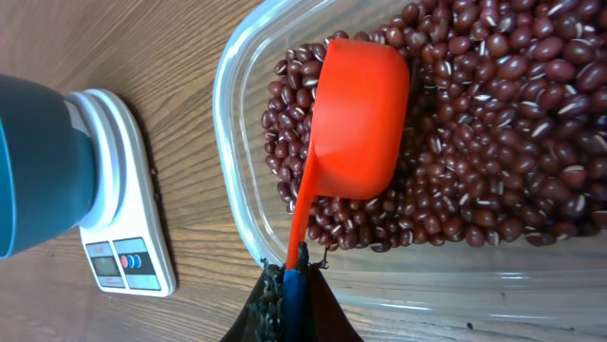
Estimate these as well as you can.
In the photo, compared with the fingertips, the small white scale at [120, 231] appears higher.
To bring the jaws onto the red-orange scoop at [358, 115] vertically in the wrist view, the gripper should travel 4.6 cm up.
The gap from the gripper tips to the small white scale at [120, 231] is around 28.1 cm.
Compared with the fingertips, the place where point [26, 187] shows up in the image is higher.
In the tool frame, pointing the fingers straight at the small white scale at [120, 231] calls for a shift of 18.3 cm left and 11.3 cm down.
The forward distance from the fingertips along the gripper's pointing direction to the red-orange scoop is 2.4 cm.
